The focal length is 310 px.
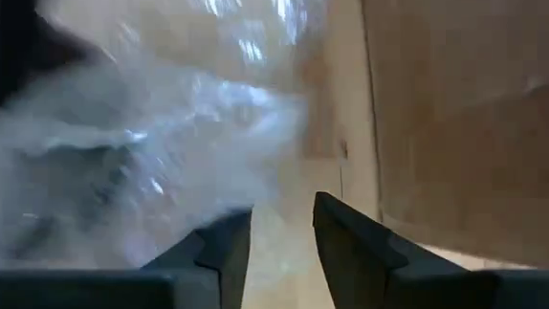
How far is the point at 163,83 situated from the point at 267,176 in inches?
3.73

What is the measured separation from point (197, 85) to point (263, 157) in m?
0.07

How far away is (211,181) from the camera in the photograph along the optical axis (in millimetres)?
206

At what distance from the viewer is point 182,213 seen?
0.20 meters

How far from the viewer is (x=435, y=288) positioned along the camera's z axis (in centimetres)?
4.6

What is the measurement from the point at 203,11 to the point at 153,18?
0.118 feet

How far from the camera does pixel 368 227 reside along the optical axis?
3.08 inches

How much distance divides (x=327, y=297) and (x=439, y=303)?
193 millimetres

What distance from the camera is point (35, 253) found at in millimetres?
164

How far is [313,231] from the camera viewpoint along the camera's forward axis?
0.738 ft

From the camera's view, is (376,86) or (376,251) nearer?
(376,251)

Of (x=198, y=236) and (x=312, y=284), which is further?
(x=312, y=284)

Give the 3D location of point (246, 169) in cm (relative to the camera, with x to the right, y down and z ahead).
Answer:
(-2.0, 1.1, 21.5)

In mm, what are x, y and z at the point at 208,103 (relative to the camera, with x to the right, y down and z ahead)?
(-46, -35, 214)

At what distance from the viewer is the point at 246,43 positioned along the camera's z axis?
231 mm

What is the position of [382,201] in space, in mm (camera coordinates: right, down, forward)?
(85, 37, 249)

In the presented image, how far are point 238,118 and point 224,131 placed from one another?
0.048ft

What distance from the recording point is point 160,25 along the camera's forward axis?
0.21 metres

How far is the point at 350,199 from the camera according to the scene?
0.788ft

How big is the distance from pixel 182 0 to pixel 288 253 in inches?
7.60

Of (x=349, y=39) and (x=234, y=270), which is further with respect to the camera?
(x=349, y=39)
